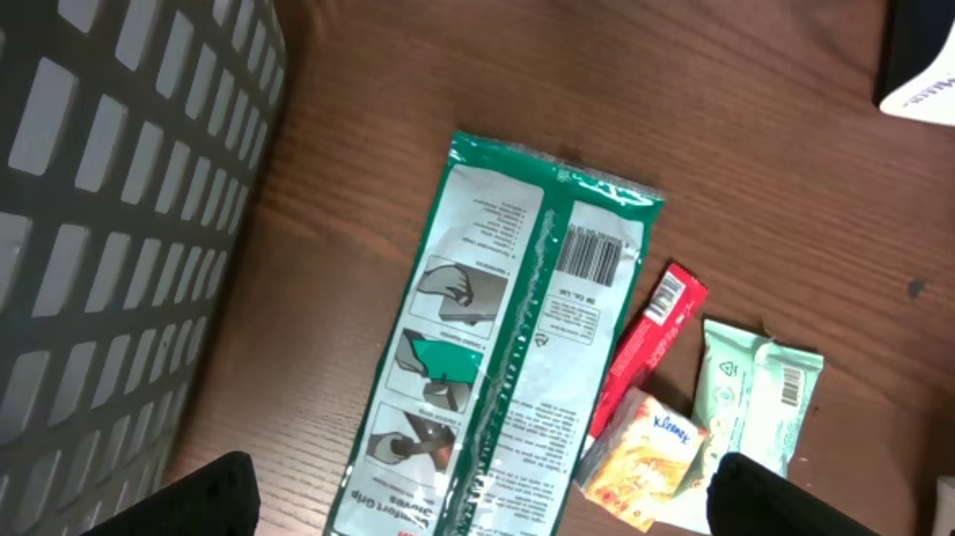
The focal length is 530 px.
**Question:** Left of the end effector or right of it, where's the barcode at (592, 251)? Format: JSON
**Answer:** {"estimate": "right"}

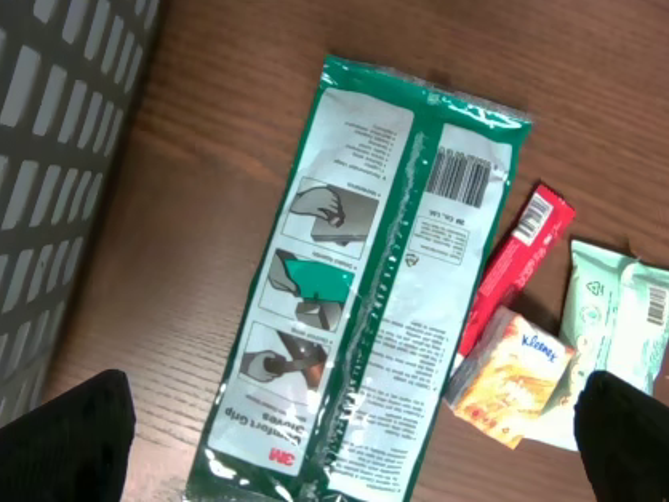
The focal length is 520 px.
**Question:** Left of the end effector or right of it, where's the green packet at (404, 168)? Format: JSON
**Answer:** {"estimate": "right"}

